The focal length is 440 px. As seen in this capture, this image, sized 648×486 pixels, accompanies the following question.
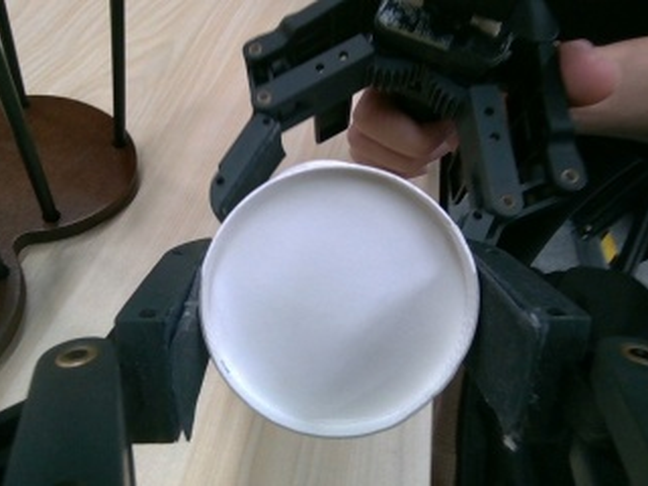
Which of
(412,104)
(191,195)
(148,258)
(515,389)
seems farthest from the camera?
(191,195)

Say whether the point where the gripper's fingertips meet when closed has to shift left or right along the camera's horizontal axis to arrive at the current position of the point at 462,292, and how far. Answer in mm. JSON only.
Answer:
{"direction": "right", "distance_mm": 26}

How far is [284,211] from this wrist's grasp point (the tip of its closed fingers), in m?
0.034

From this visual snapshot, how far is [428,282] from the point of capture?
87 millimetres

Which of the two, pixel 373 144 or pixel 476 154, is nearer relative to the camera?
pixel 476 154

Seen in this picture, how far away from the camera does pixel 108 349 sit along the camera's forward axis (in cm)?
6.6

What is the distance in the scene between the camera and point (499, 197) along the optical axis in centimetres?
14.5

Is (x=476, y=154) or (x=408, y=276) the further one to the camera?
(x=476, y=154)

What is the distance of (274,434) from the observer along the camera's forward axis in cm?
19.6

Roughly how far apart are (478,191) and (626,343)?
8.5 cm

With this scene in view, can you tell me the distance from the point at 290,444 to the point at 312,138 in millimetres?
212

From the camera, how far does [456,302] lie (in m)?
0.087

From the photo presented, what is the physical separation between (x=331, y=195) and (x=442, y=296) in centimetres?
2.9

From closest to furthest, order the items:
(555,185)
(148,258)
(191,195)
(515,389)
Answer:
(515,389), (555,185), (148,258), (191,195)

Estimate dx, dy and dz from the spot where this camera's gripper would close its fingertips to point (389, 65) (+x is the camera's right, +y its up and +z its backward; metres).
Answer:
(0.024, 0.075, -0.054)

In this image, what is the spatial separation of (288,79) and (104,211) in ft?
0.434

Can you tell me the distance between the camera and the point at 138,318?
67 millimetres

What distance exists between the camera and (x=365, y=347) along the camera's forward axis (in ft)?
0.281

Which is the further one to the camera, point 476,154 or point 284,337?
point 476,154

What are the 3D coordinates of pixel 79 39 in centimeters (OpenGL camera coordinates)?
(-18.5, 15.5, -31.8)

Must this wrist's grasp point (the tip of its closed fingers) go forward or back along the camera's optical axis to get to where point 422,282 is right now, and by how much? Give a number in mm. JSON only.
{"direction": "back", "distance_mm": 27}

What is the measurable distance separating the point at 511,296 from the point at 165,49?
34.8 centimetres

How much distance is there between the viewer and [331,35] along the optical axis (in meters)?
0.172

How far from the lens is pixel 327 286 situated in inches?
3.36

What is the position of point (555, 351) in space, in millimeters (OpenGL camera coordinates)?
(36, -17, -71)

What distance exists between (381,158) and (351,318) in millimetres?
144

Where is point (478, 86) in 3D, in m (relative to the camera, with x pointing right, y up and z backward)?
(0.055, 0.056, -0.162)
